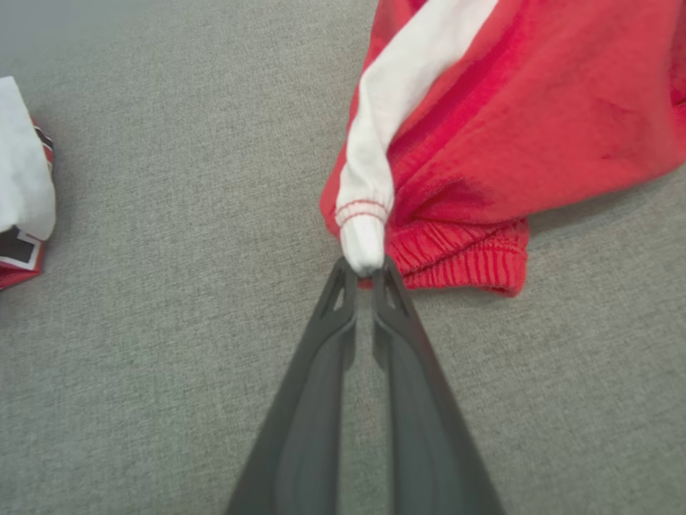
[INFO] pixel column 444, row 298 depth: 13.4 cm.
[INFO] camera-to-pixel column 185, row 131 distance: 18.7 cm.
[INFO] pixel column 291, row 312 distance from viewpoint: 13.8 cm.
